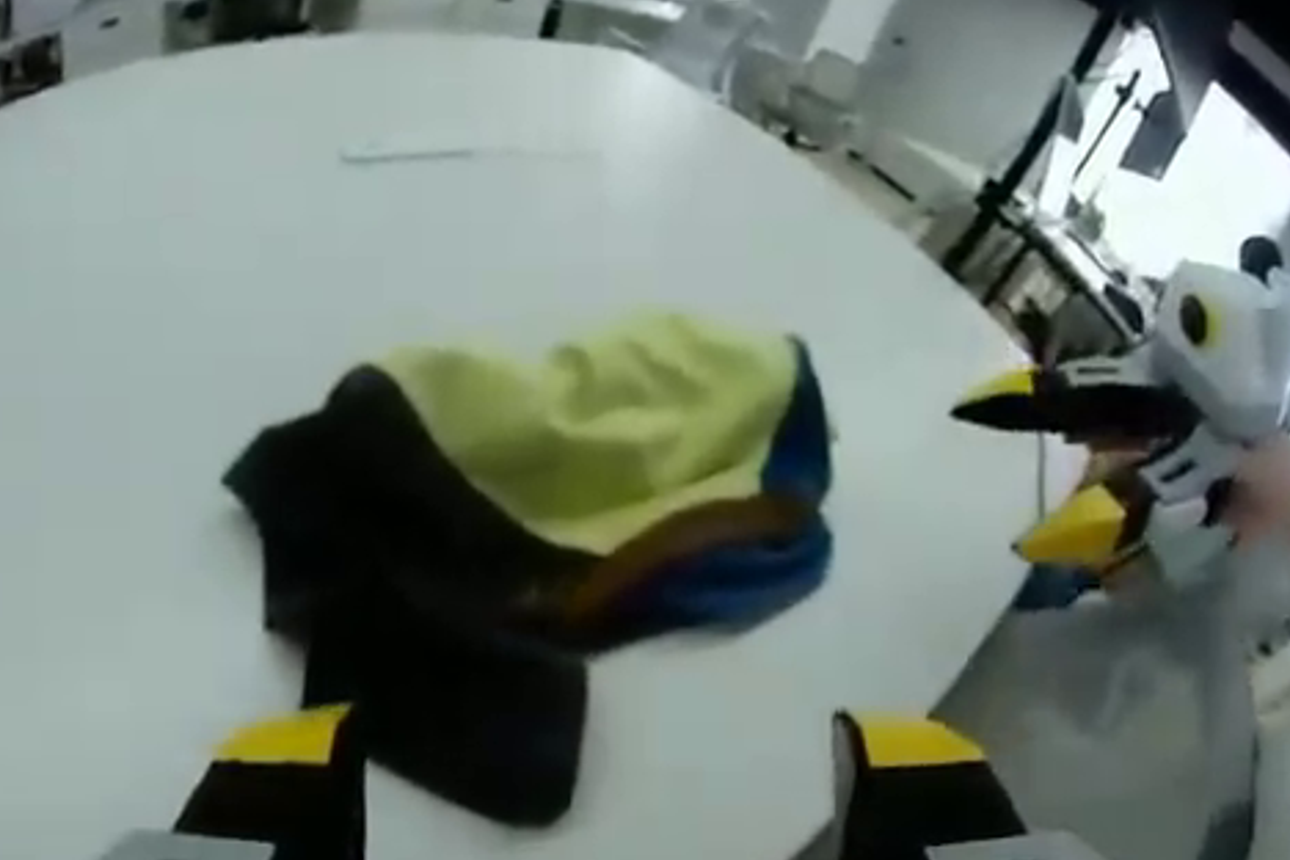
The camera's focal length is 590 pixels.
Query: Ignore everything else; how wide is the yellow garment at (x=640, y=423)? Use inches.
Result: 3.4
